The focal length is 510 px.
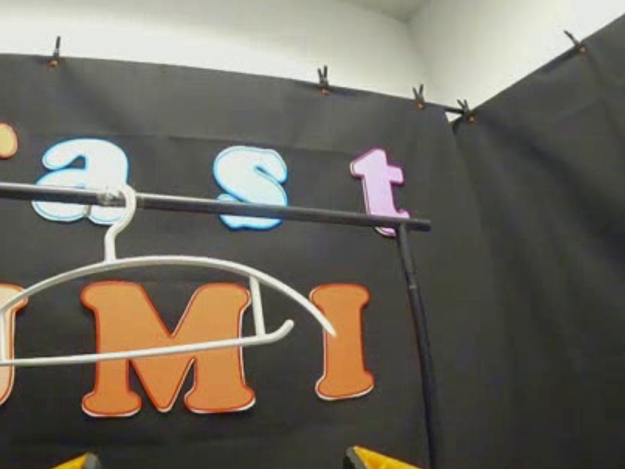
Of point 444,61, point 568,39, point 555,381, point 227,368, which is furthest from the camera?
point 444,61

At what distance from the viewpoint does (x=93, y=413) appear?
852 millimetres

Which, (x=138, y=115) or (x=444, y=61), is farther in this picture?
(x=444, y=61)

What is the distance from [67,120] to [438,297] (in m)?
1.15

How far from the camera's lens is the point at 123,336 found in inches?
37.38

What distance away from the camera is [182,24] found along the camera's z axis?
2.39 metres

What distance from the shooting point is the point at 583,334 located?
1.27 metres

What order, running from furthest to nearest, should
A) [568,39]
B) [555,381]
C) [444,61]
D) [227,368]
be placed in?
[444,61] → [568,39] → [555,381] → [227,368]

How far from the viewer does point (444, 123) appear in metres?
1.81

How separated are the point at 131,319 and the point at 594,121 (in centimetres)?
148.6

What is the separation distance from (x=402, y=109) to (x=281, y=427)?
126.9 centimetres

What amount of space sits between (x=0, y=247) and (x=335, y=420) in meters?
0.87

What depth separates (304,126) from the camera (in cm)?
144.6

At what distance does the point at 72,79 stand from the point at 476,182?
54.31 inches

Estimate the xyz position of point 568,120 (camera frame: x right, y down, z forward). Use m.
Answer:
(0.870, -0.415, 1.456)

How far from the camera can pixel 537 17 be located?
225.4cm

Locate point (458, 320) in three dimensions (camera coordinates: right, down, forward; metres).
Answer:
(0.437, 0.281, 1.398)

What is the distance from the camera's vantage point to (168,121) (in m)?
1.24

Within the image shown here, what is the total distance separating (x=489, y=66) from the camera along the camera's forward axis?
255.4 centimetres

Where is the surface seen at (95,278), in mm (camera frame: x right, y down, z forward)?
(-457, 109, 973)

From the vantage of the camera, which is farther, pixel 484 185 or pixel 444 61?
pixel 444 61

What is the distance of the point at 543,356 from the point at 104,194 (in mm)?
1360
